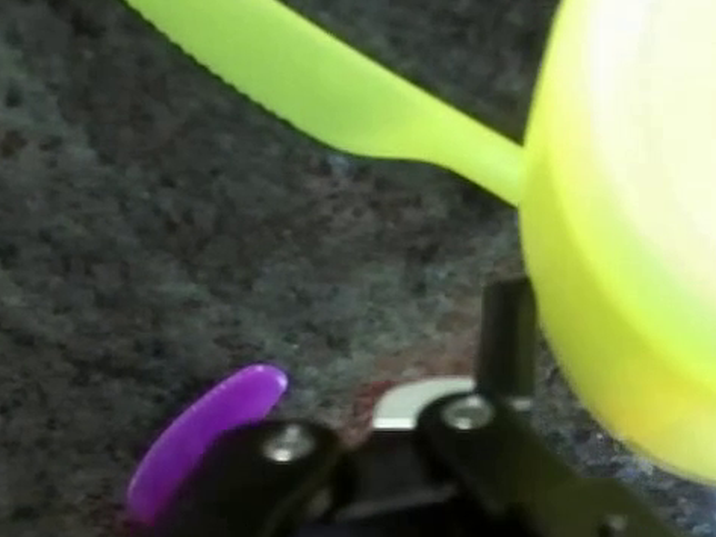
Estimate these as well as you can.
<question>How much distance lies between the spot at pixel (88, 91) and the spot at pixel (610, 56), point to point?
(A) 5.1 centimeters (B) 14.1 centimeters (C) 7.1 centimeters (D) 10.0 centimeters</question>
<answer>B</answer>
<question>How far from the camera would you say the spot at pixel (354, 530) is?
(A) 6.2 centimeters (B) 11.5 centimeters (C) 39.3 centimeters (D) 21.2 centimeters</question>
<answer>B</answer>
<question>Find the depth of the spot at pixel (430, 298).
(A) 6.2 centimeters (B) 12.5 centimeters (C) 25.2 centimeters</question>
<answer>C</answer>
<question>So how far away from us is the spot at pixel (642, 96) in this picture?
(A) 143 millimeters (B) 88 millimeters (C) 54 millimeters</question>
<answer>B</answer>
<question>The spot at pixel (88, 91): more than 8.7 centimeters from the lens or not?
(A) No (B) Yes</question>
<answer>B</answer>
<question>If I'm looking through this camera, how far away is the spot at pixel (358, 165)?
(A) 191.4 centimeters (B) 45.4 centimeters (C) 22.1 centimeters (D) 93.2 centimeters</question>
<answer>C</answer>
